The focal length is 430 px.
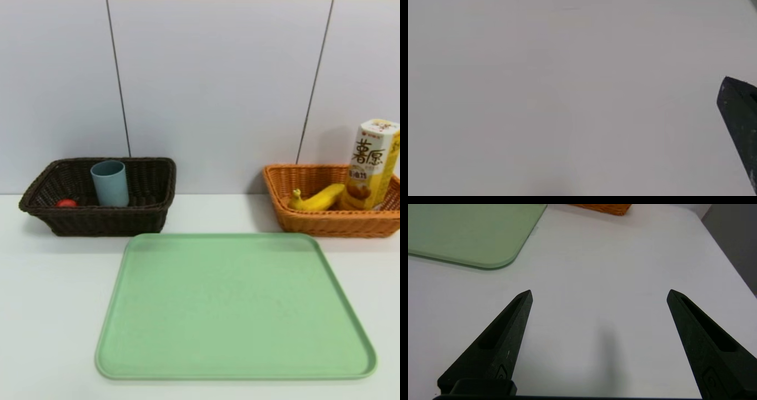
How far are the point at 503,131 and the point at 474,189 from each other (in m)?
0.038

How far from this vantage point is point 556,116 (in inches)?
9.32

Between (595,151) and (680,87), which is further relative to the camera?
(680,87)

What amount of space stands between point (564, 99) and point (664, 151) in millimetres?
61

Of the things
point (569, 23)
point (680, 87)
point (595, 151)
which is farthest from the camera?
point (569, 23)

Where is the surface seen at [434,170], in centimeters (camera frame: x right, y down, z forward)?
(-7.3, 3.5, 20.1)

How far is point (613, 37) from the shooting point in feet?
0.965

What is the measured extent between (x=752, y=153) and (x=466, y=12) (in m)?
0.236

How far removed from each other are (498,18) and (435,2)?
0.052m

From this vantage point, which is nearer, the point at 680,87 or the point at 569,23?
the point at 680,87

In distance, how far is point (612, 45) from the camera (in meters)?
0.288

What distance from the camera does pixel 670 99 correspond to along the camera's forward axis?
0.842 ft

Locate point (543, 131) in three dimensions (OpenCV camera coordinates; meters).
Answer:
(-0.022, 0.018, 0.228)

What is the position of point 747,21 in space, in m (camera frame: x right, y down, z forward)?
(0.116, -0.055, 0.325)

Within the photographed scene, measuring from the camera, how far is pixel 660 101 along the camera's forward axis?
25.4 centimetres

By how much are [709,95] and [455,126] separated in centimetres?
14.7

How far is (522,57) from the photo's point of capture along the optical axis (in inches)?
10.60

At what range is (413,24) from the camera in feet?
0.929

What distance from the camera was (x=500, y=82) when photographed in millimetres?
251

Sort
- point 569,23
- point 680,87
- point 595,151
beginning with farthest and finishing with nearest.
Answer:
1. point 569,23
2. point 680,87
3. point 595,151

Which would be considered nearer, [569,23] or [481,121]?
[481,121]

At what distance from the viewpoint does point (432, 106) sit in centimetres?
23.1

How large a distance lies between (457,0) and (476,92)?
0.100 m
